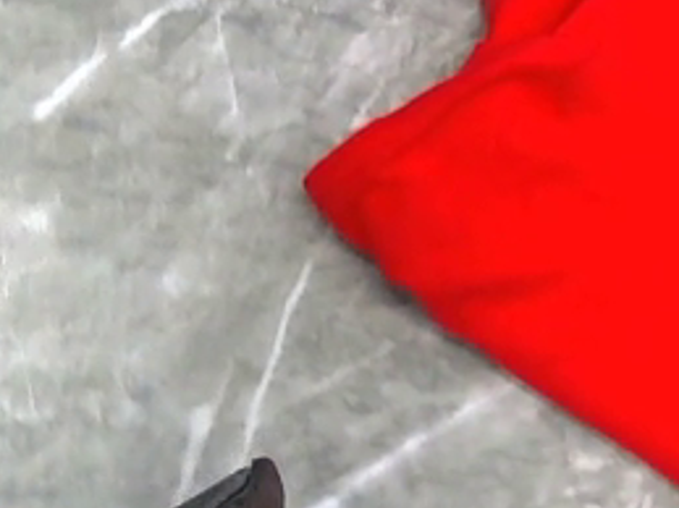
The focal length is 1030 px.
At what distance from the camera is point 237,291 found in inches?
11.53

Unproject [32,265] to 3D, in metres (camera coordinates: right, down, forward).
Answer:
(-0.076, 0.004, 0.278)

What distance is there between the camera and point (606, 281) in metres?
0.31

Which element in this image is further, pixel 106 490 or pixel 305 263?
pixel 305 263

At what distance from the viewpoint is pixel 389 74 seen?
0.32 metres

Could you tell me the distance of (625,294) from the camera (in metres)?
0.32

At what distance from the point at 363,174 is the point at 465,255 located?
0.117ft

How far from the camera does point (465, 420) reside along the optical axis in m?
0.31

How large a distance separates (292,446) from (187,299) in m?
0.05

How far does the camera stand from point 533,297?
0.982ft

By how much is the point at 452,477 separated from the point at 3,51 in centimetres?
16.6

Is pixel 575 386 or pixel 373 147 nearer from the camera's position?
pixel 373 147

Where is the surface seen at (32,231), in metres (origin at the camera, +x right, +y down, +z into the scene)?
(-0.076, -0.005, 0.279)

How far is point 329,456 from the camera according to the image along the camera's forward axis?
29.4cm

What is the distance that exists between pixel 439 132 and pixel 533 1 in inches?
2.28

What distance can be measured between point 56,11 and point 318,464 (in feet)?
0.45

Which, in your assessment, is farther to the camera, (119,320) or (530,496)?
(530,496)

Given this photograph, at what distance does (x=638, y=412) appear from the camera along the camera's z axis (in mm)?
314

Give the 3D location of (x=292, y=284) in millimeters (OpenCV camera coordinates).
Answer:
(-12, 9, 298)

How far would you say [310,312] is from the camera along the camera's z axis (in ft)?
0.98

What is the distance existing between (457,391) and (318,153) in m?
0.08
